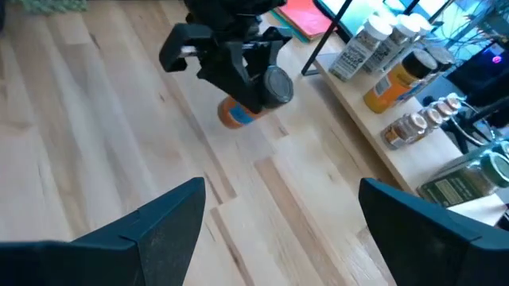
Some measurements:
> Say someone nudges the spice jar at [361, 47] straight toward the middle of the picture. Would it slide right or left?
left
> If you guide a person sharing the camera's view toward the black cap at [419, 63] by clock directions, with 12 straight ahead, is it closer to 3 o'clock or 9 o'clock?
3 o'clock
